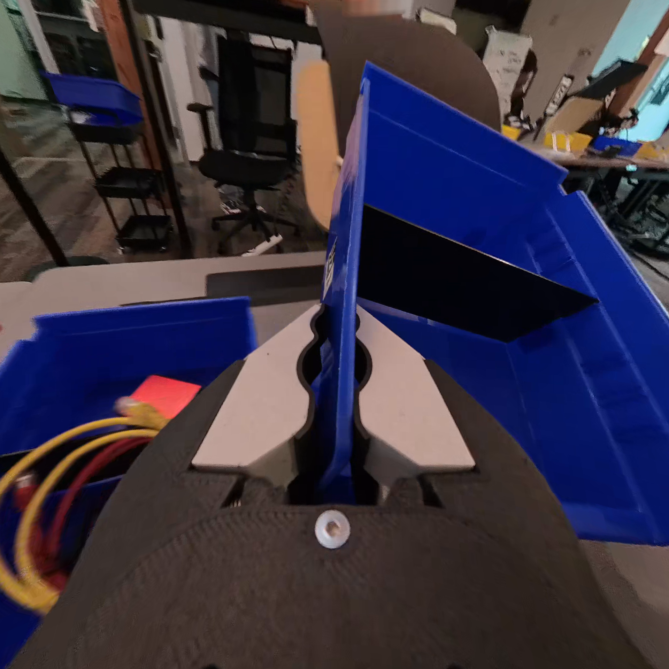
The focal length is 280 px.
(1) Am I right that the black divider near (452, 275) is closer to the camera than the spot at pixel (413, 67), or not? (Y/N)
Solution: Y
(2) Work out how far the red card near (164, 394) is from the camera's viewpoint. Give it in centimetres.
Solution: 32 centimetres
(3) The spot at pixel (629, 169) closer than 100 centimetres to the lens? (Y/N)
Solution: N
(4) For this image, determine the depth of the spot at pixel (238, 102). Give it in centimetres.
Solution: 177 centimetres
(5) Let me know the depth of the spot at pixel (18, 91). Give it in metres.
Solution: 3.78 metres
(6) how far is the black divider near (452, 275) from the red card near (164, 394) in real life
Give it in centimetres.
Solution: 32 centimetres
